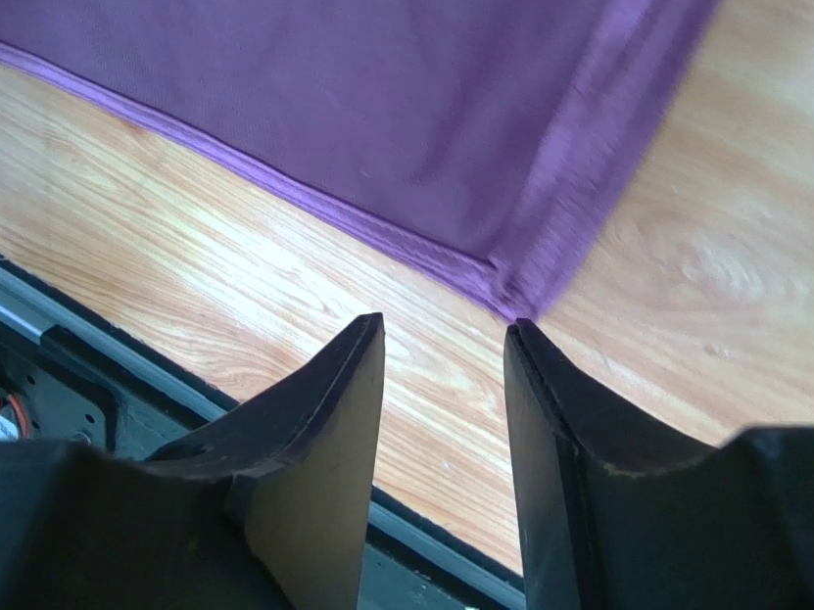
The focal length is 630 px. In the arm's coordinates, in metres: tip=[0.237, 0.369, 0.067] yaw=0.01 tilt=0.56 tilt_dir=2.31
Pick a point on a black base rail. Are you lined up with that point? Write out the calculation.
Black base rail: at (46, 330)
Spot straight below the gripper: (508, 238)
Offset right in the image ≈ -0.251 m
Offset up in the image ≈ -0.098 m
Image right, in the arm's axes = (cos(yaw), sin(yaw)) = (cos(0.01), sin(0.01)) = (1.000, 0.010)
Image up, in the arm's axes = (-sin(yaw), cos(yaw)) = (-0.010, 1.000)
Move = offset right × image right + offset up × image up = -0.251 × (1.000, 0.010) + (-0.098) × (-0.010, 1.000) = (-0.250, -0.101) m
New position = tip + move = (0.237, 0.369) + (-0.250, -0.101) = (-0.013, 0.268) m
Length of the move = √((-0.250)² + (-0.101)²) = 0.270 m
Lined up (within 0.02 m)? 0.270 ≥ 0.02, so no
